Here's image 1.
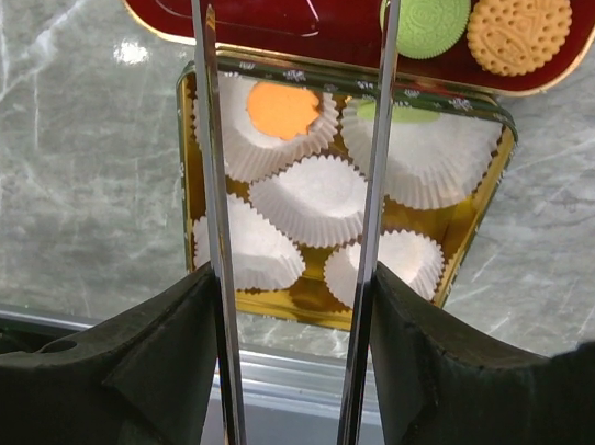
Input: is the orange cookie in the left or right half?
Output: right
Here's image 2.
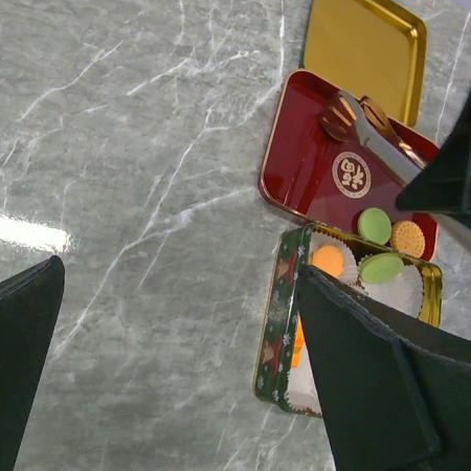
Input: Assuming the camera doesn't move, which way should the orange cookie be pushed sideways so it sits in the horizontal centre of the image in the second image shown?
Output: left
